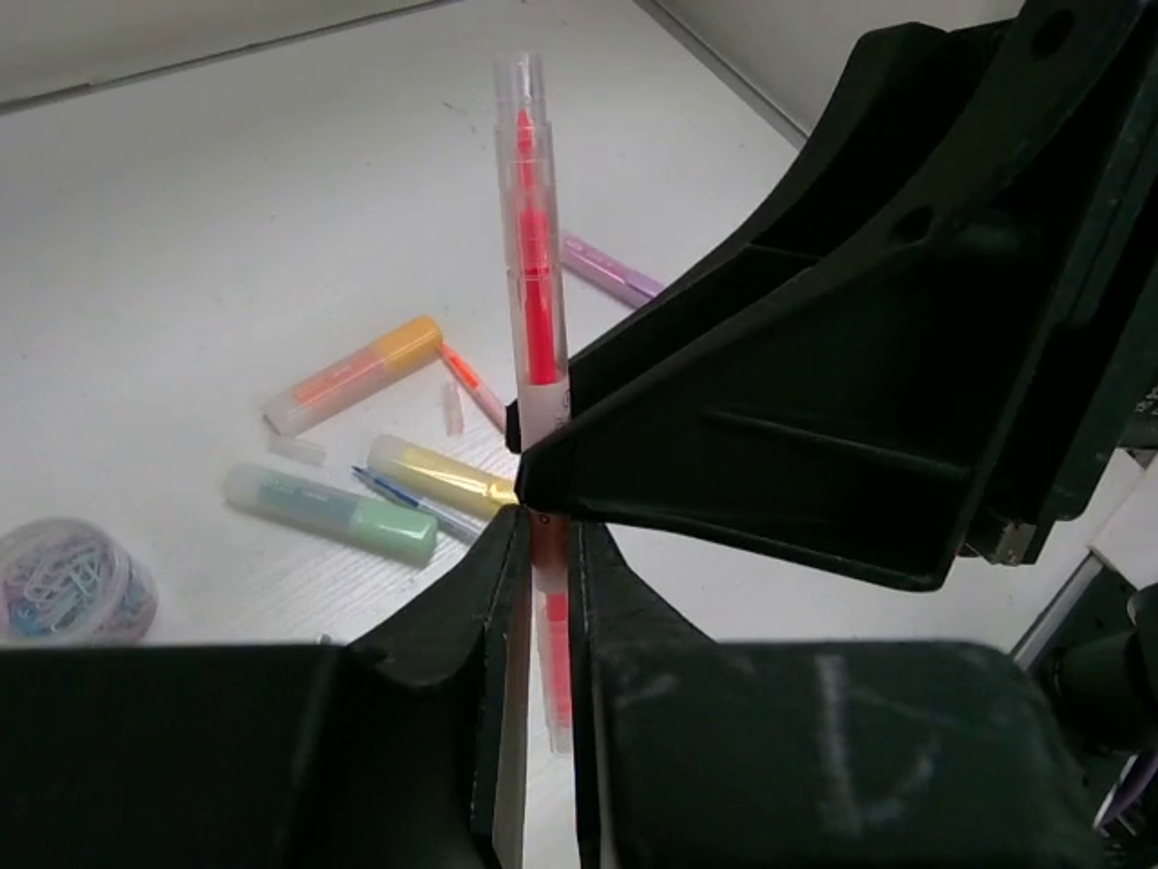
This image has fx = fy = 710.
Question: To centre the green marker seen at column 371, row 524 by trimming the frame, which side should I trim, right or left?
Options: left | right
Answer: right

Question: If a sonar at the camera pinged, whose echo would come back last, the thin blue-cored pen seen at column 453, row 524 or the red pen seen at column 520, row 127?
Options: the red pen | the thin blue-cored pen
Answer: the thin blue-cored pen

